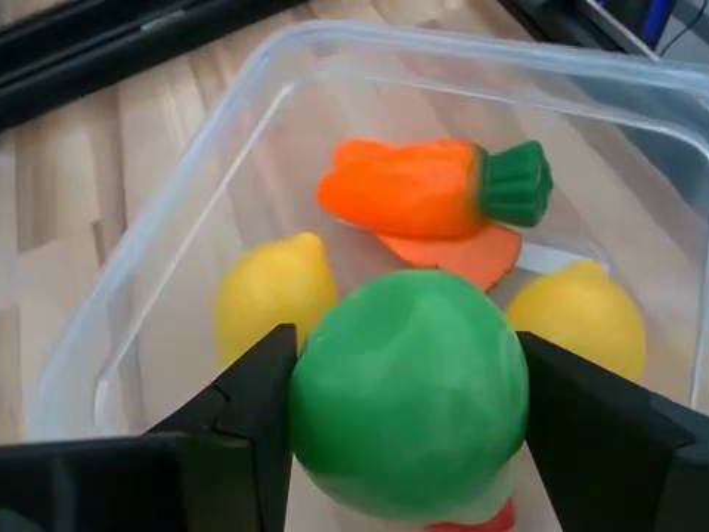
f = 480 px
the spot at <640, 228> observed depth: 19.2cm
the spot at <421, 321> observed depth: 8.4cm
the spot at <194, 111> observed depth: 27.7cm
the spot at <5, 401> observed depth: 21.1cm
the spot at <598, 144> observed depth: 21.4cm
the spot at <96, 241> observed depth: 24.5cm
